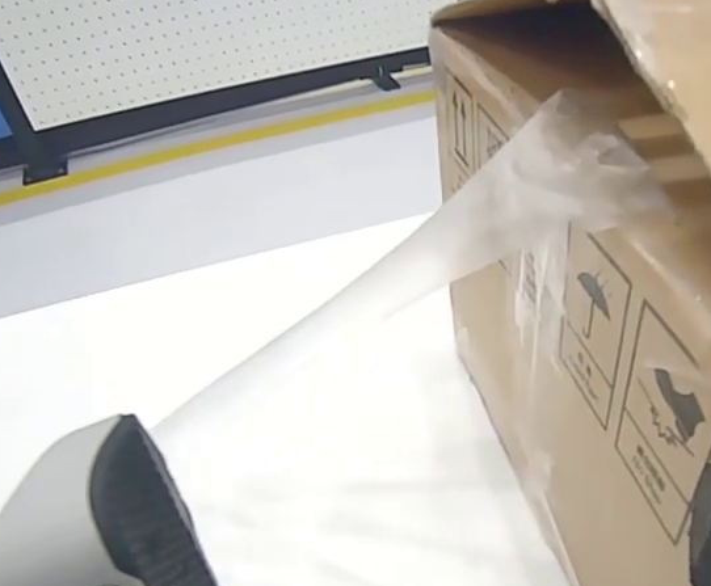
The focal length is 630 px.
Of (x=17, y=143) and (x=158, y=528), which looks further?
(x=17, y=143)

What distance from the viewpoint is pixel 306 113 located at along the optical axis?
2.459 m

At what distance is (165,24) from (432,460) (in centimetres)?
229.9

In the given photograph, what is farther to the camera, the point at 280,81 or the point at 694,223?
the point at 280,81

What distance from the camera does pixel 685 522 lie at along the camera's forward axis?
0.405 feet

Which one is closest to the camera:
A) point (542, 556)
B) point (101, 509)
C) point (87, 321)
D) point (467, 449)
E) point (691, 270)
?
point (101, 509)

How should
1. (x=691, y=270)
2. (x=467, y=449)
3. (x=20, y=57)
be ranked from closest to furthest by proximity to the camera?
(x=691, y=270), (x=467, y=449), (x=20, y=57)

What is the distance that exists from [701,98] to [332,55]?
97.68 inches

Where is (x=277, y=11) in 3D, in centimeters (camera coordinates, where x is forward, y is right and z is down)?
(237.3, -24.9, -92.2)

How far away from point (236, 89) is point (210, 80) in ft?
0.296

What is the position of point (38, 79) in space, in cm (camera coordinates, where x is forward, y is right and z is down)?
(227.5, -98.6, -65.4)

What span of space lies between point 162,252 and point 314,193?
463 mm

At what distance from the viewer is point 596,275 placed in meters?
0.154

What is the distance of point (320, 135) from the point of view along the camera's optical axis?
229.6cm

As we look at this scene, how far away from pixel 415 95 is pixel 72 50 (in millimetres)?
1111

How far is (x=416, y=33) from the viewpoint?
2.510 meters

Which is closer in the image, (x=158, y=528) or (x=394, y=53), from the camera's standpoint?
(x=158, y=528)

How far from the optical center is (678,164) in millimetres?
152

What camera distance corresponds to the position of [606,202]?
14.6 cm

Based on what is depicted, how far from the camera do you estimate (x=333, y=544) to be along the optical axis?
264mm

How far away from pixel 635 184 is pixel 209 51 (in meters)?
2.404

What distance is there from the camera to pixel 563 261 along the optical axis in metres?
0.173

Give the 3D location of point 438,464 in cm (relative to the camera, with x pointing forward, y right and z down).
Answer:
(28.9, 3.9, 8.0)
